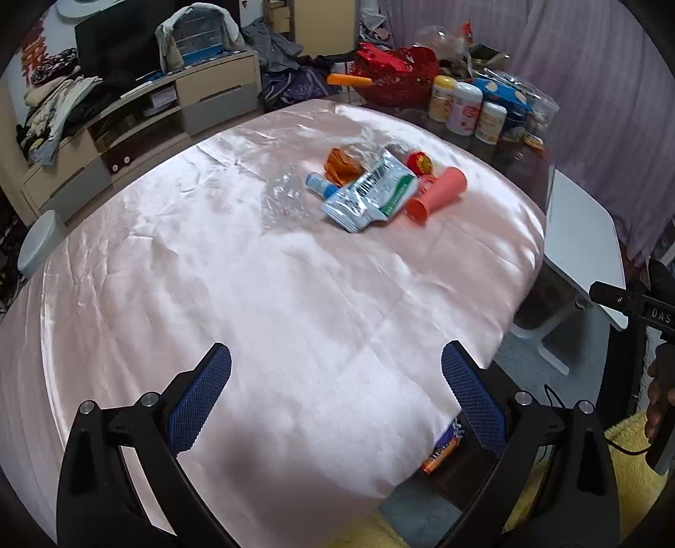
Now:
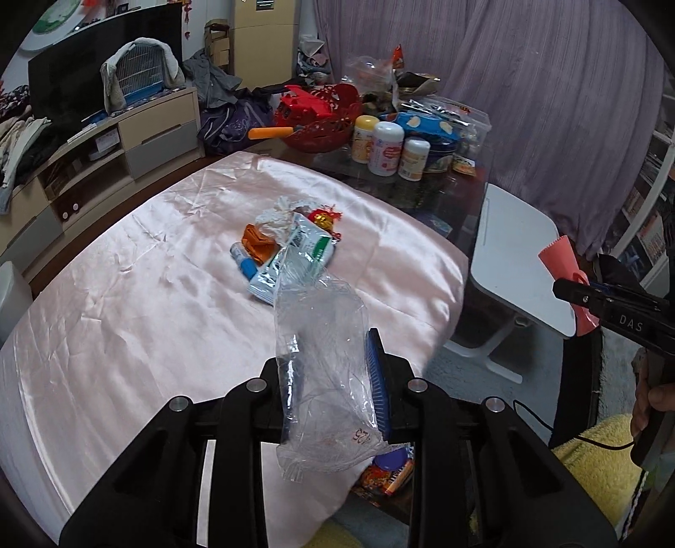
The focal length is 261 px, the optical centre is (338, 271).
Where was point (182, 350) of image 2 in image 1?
[249, 265]
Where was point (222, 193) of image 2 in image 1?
[299, 129]
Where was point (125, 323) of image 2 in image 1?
[182, 238]
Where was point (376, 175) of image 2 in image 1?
[454, 133]
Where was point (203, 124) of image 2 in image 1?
[264, 86]
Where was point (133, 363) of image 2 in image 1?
[185, 279]
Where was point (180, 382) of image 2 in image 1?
[241, 300]
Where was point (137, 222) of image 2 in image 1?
[203, 151]
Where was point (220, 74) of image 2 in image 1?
[281, 40]
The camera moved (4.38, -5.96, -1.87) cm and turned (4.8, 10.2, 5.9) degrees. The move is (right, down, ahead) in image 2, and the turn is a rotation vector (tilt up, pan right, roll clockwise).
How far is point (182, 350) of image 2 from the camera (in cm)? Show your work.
Same point in image 1: (249, 265)
Lens distortion: too large to triangulate
Depth ~ 22.6 cm
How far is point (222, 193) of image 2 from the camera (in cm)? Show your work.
Same point in image 1: (299, 129)
Lens distortion: too large to triangulate
Depth ~ 40.6 cm
